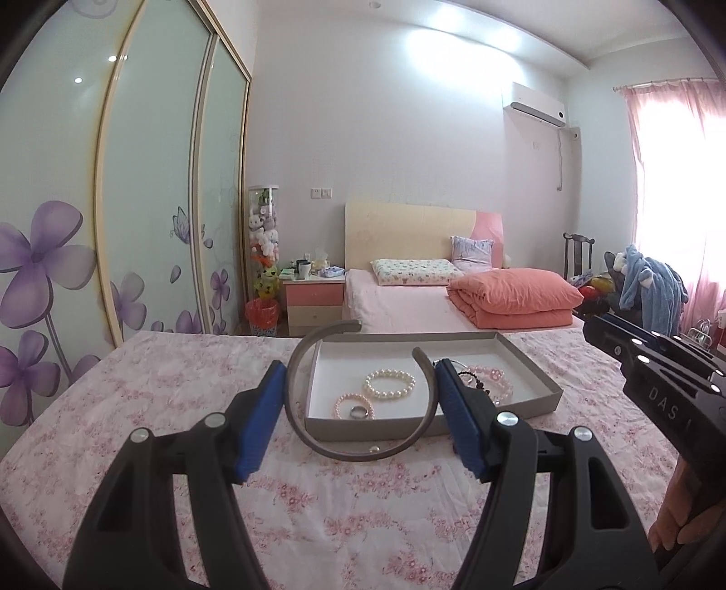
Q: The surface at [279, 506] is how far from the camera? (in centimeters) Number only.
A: 18.2
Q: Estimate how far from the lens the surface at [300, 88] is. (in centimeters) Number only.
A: 190.0
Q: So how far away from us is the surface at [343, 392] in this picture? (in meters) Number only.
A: 0.356
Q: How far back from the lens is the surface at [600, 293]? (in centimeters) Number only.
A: 170.5
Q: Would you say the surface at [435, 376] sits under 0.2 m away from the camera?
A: yes
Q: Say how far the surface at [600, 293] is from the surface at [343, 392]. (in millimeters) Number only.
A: 2439
